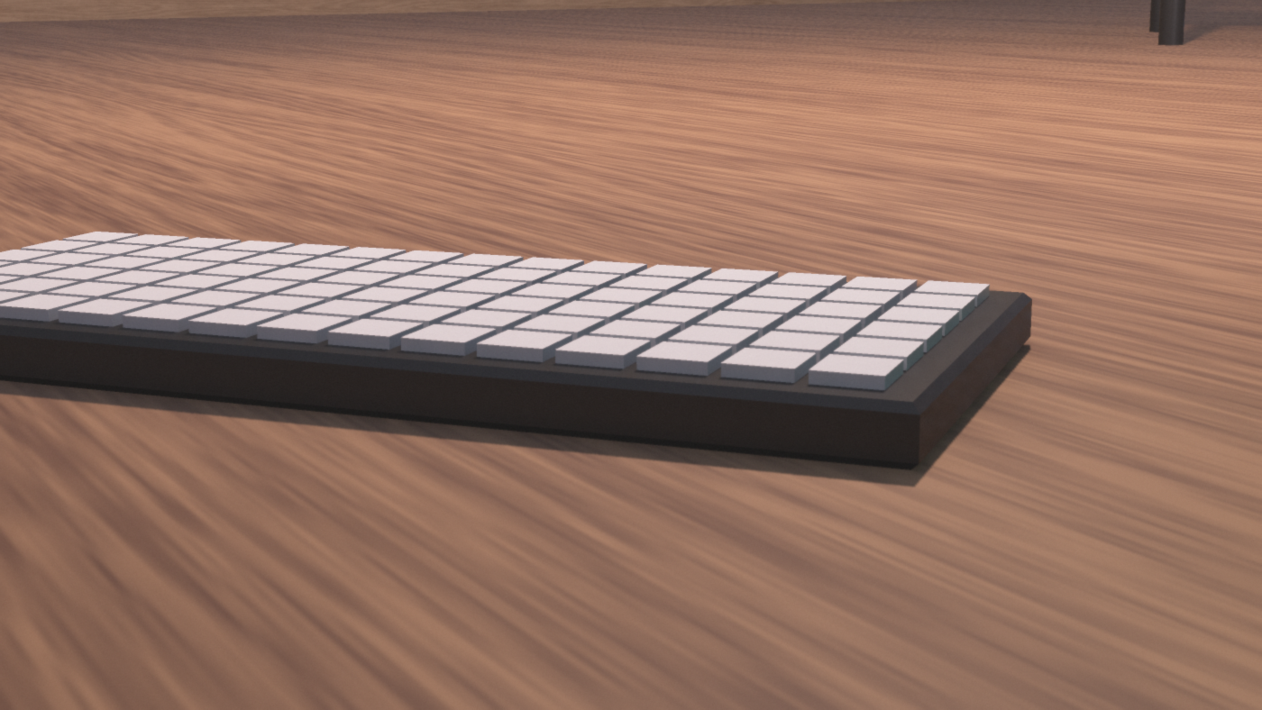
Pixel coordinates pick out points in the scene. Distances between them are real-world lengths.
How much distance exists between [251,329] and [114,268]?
0.098 metres

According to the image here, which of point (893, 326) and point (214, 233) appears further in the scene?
point (214, 233)

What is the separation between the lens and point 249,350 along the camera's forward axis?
0.406 metres

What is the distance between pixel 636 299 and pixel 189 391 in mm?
110

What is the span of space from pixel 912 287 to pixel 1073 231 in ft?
0.725

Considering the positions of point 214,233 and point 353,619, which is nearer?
point 353,619

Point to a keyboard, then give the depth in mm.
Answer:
(515, 341), 395 mm

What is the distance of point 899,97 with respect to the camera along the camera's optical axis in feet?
4.288

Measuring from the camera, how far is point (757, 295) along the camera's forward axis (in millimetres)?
448

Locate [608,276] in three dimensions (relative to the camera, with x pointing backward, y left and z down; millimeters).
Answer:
(-477, 6, -21)

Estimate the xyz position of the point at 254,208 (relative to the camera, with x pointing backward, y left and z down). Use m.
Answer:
(-0.740, 0.156, -0.061)

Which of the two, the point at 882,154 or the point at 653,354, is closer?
the point at 653,354

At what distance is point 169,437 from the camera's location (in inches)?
15.08

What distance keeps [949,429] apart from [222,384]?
165mm

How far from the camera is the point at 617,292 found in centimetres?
45.3

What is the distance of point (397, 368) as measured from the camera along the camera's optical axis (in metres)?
0.391

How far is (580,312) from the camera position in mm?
428

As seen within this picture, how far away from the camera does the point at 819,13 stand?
334.7 cm
